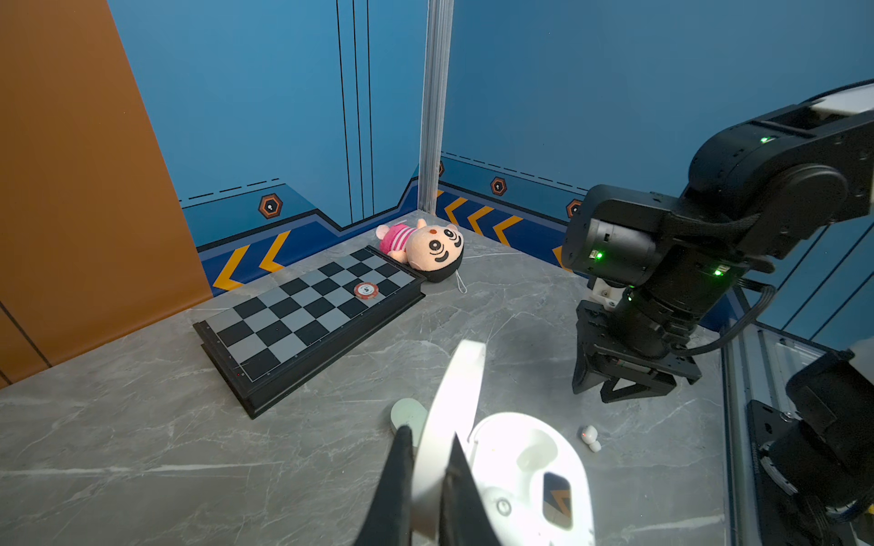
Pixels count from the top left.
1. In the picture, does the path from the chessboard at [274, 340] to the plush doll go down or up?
up
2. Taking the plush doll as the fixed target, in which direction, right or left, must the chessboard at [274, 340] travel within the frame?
right
